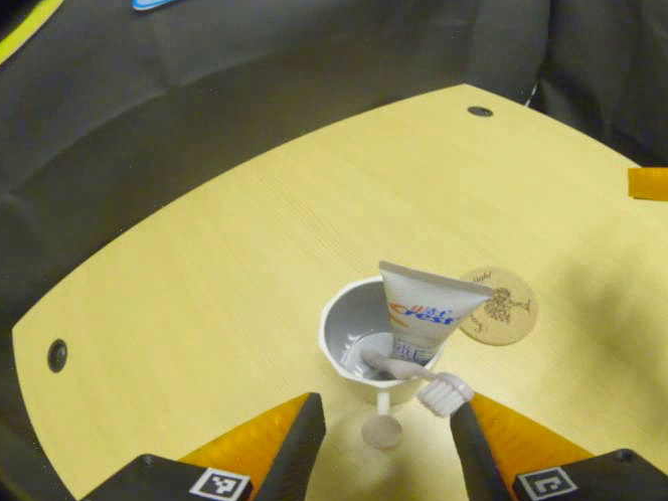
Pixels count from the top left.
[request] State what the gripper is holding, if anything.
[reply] The gripper isn't holding anything; its jaws are open.
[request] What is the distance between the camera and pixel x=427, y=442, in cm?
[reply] 21.4 centimetres.
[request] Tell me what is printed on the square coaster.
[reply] The coaster is round, not square, and it has a tree and some lettering printed on it.
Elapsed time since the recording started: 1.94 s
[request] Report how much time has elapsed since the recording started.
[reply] 1.94 s
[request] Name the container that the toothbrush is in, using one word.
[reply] Cup
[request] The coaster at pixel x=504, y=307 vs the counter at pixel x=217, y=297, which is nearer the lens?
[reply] The coaster.
